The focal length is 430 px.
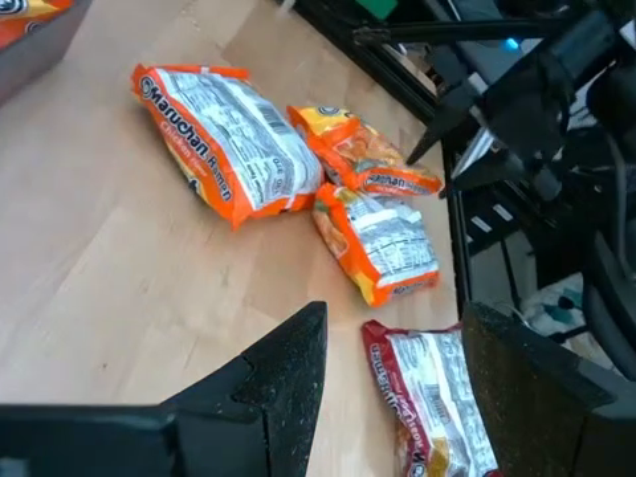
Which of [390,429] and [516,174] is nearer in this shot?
[390,429]

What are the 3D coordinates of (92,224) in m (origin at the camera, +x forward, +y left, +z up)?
(0.255, 0.128, 0.008)

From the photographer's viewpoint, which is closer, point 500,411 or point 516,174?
point 500,411

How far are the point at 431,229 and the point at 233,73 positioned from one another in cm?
27.7

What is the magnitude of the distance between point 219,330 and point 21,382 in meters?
0.10

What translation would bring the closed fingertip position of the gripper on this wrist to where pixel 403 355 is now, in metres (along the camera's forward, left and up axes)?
(0.208, -0.045, -0.068)

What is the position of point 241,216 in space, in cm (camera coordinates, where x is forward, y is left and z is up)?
(29.3, 5.0, 1.5)

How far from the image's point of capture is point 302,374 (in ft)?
0.25

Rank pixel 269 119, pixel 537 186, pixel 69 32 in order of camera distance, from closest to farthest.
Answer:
pixel 69 32
pixel 269 119
pixel 537 186

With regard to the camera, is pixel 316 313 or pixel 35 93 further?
pixel 35 93

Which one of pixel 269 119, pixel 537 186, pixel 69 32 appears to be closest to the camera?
pixel 69 32

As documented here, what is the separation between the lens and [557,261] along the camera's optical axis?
2.49 m

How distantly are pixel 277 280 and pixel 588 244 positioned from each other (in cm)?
150.8

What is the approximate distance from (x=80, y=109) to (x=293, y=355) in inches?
11.05

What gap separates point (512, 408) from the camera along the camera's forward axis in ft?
0.24

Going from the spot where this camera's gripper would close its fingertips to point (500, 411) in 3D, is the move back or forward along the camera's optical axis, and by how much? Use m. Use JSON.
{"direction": "back", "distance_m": 0.028}

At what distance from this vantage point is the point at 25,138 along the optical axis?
0.843 ft

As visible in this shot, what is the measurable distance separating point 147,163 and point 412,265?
0.691ft

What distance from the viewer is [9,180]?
0.785 feet

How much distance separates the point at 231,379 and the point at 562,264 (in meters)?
2.83

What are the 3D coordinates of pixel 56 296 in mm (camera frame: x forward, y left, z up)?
(224, 130, -29)

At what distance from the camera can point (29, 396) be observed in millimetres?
197

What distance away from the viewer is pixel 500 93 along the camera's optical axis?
373 mm

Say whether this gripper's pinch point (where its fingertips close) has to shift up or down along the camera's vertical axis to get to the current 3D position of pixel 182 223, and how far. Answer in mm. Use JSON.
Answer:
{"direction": "up", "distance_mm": 30}

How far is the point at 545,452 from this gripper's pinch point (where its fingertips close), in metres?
0.05

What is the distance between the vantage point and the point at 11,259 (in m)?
0.22

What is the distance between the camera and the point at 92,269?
9.51 inches
